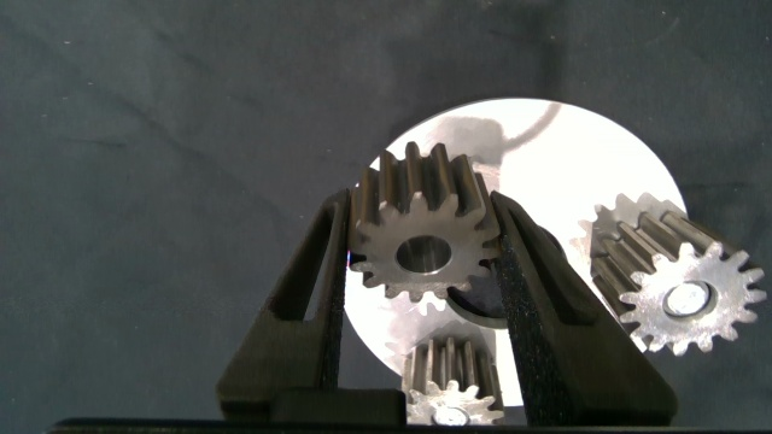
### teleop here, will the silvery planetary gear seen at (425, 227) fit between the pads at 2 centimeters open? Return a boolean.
False

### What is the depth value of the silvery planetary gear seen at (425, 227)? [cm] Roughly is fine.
10 centimeters

